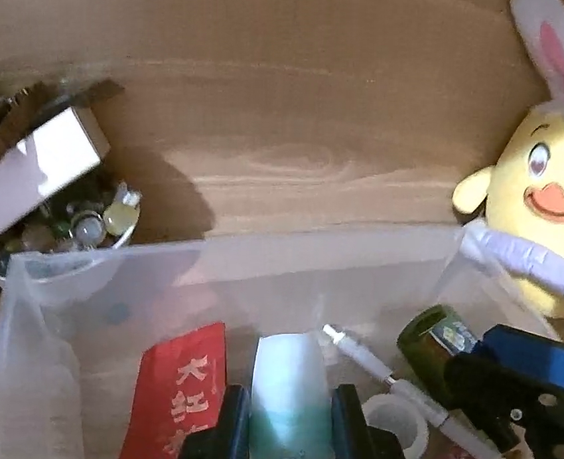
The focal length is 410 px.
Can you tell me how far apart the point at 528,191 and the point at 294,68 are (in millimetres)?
198

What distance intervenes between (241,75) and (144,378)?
0.20 m

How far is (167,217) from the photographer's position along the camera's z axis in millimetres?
306

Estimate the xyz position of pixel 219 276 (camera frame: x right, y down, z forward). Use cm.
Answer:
(-3.1, 2.3, 20.0)

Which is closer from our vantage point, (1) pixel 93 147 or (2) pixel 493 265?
(1) pixel 93 147

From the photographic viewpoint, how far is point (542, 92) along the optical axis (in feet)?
1.04

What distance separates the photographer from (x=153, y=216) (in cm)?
30.2

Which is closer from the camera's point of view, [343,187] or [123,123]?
[123,123]

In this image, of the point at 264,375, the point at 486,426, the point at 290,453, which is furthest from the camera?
the point at 486,426

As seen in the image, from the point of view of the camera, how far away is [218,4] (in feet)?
0.75

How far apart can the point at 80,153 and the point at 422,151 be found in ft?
0.88

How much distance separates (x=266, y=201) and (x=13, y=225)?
19.1 centimetres

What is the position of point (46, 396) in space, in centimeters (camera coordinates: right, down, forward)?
(-11.1, 7.3, 15.6)

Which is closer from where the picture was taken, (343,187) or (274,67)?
(274,67)

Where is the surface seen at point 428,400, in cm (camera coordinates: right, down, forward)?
(8.0, 9.1, 19.8)

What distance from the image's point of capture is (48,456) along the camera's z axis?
132 mm

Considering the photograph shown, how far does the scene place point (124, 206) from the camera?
0.23 metres

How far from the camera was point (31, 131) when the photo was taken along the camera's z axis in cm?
17.6

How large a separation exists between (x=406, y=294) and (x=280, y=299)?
92 mm

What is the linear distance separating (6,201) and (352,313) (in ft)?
0.71

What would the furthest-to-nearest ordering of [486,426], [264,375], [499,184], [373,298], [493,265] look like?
[499,184] → [373,298] → [493,265] → [486,426] → [264,375]

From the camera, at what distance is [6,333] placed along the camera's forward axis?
125 mm

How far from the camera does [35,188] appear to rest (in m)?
0.18
